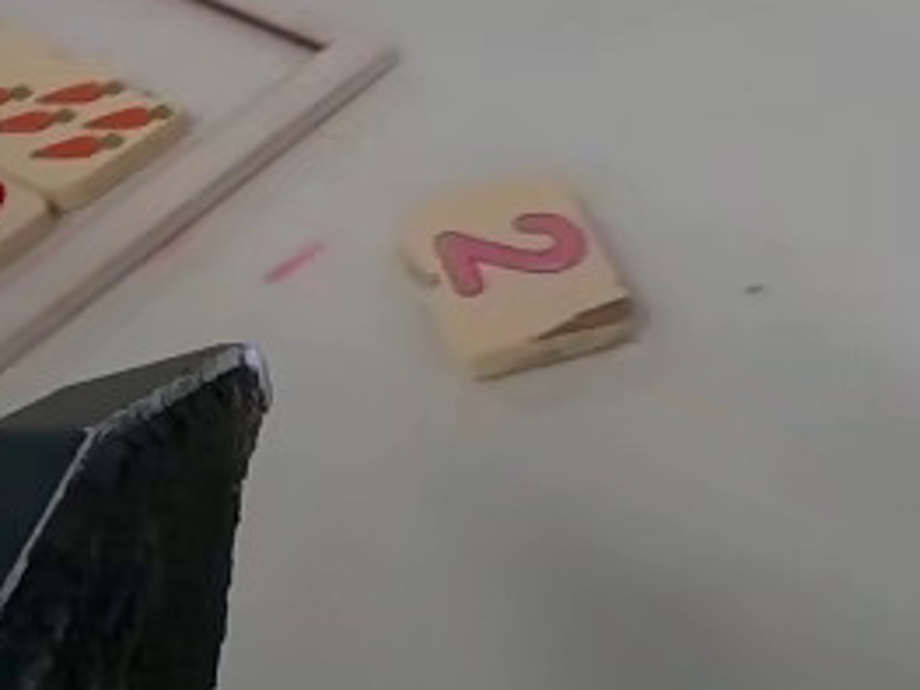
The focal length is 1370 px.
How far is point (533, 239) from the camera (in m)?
0.203
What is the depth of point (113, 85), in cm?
22.4
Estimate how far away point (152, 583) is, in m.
0.080
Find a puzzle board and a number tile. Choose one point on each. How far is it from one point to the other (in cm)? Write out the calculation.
Puzzle board: at (239, 82), depth ≈ 23.3 cm
Number tile: at (512, 267), depth ≈ 19.9 cm
Offset across the image ≈ 5.8 cm
Depth offset = 23.3 − 19.9 = 3.4 cm
Straight-line distance = √(offset across the image² + depth offset²) = √(5.8² + 3.4²) = 6.7 cm
